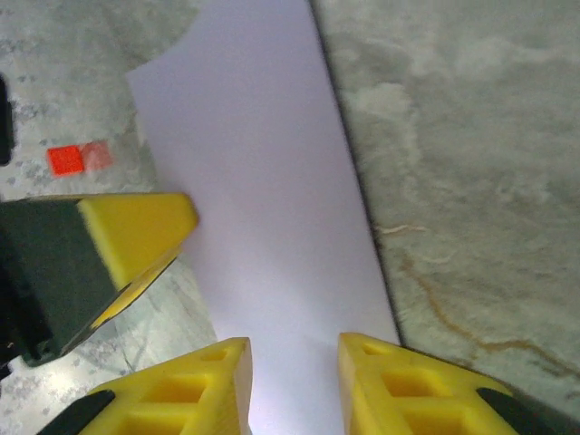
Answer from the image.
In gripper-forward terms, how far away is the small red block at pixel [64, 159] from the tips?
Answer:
Approx. 0.314 meters
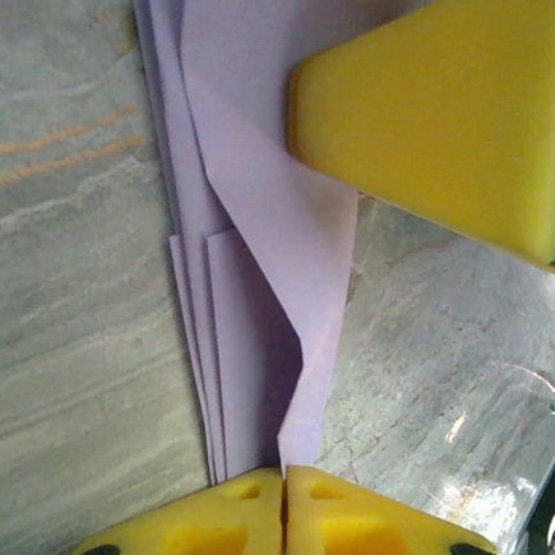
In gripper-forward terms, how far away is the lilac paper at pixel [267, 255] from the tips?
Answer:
Approx. 0.007 meters
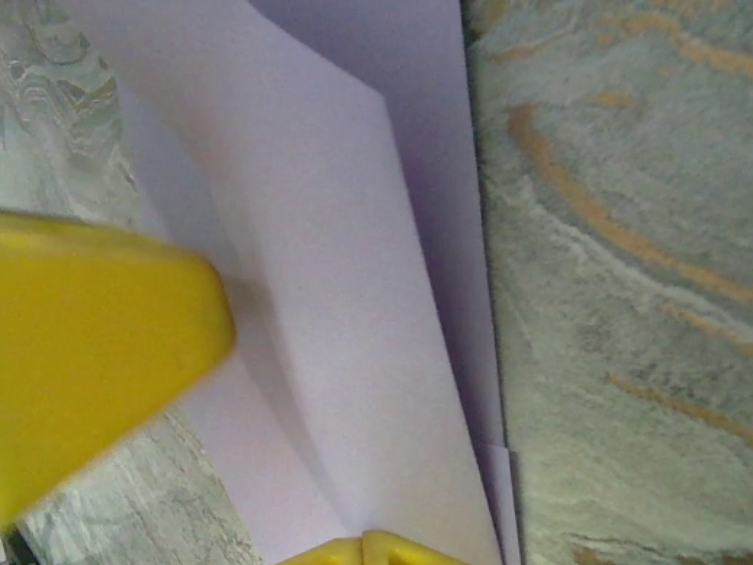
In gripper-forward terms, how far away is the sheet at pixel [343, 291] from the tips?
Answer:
Approx. 0.010 meters
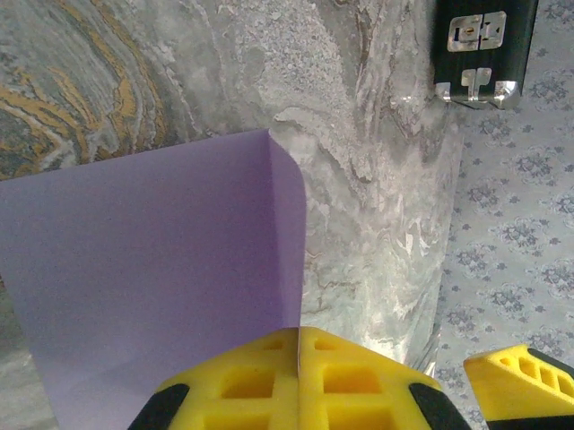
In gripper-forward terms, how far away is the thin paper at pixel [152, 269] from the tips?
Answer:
Approx. 0.023 meters
